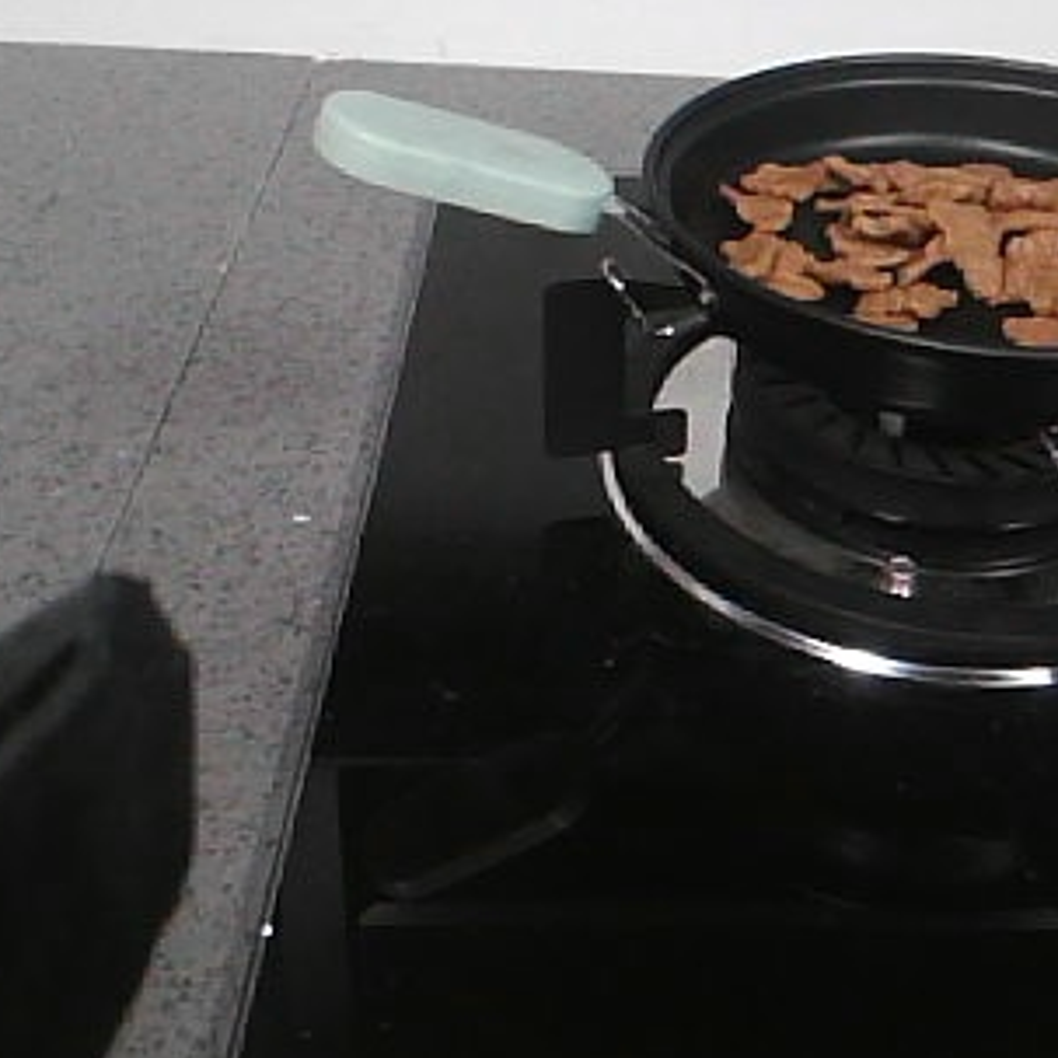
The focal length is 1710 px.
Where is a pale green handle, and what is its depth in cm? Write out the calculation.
Pixel: (417, 148)
Edge pixels: (318, 122), (607, 201)
Size in pixels = √((607 - 318)² + (201 - 122)²) = 300 px
Physical size ≈ 6.3 cm
Depth = focal length · physical size / size in pixels = 1710 · 6.3 / 300 = 35.9 cm
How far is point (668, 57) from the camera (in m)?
0.688
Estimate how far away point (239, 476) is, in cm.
44.6
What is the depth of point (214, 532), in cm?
42.6
